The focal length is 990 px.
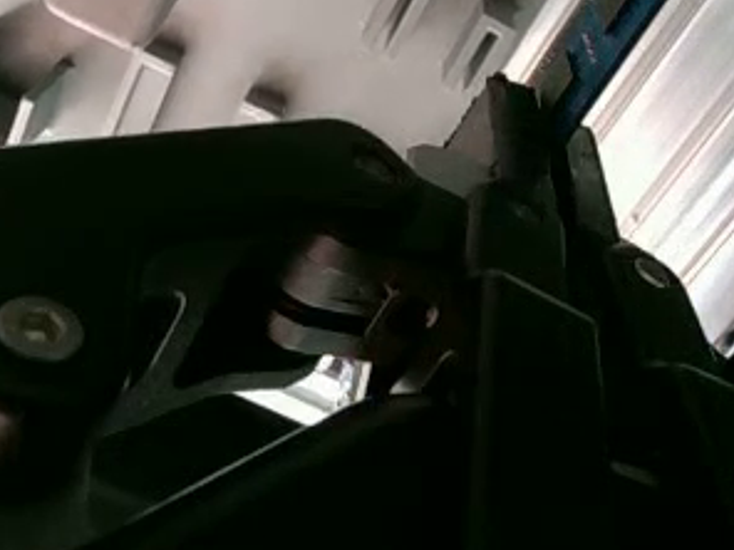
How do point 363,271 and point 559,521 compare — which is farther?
point 363,271

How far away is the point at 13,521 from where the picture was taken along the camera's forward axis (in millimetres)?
77

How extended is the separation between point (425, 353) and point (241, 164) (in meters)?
0.029

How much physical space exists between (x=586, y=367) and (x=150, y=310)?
0.139 ft

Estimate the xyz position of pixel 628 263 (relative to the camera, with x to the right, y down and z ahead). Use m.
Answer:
(0.035, -0.002, 0.130)

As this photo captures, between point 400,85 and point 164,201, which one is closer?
point 164,201

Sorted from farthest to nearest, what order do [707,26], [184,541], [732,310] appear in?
[732,310] → [707,26] → [184,541]

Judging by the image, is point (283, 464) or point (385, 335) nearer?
point (283, 464)

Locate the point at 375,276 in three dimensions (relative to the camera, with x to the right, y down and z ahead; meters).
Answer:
(0.001, 0.000, 0.114)

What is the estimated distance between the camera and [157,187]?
0.325 feet

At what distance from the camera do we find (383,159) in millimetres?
121

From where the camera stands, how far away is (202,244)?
9.8cm

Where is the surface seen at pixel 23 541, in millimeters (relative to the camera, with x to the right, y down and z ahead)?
(-25, 20, 76)

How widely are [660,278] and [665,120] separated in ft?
1.007

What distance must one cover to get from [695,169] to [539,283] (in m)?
0.343

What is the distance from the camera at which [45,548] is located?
0.077 m

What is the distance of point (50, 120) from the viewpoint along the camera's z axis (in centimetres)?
43.8

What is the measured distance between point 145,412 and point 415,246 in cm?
3.7

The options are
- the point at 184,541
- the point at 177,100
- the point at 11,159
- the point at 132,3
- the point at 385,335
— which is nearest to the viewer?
the point at 184,541

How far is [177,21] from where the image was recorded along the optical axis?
405 millimetres

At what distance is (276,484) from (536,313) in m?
0.035

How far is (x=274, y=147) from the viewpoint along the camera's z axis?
113 mm

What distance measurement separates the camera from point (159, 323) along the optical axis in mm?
99
